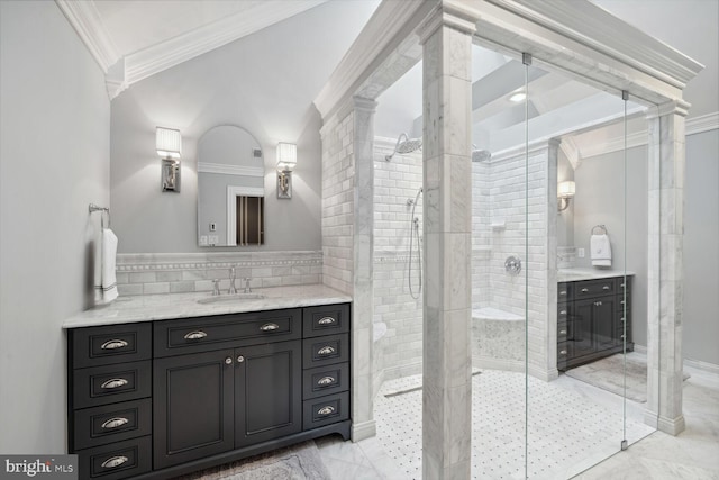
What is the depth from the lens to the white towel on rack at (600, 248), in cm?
234.4
